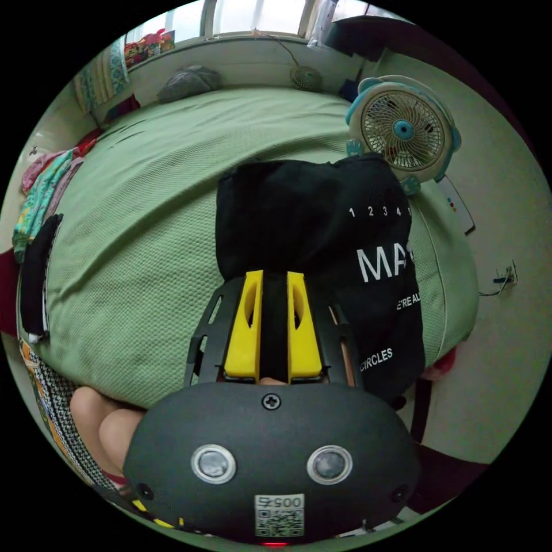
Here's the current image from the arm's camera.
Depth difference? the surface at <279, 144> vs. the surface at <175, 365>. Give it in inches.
4.2
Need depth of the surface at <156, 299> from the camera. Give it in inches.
9.0
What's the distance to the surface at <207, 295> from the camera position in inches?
9.4
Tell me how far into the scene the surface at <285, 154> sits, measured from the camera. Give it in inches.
12.7
